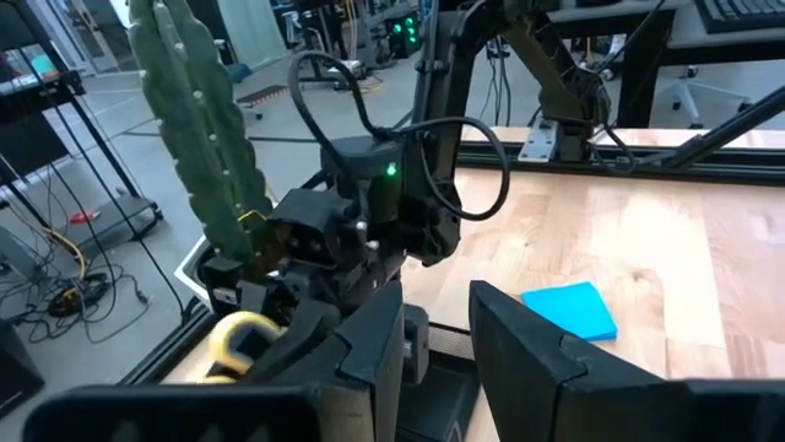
<question>Hooking the scissors at <241, 319> and towing it leftward across the picture would take it which way, away from the centre or toward the centre?</question>
<answer>Away from the centre</answer>
<question>Which side edge of the image, right or left, would the scissors at <241, 319> reach first if pushed sideways along the shortest route out?</question>
<answer>Left</answer>
<question>Relative to the cactus at <187, 84>, is the camera's pointing error a rightward one?</question>
<answer>Yes</answer>
<question>Would you disagree or agree with calling it a mistake to say the cactus at <187, 84> is right of the gripper from the camera's view?</question>
<answer>Agree</answer>
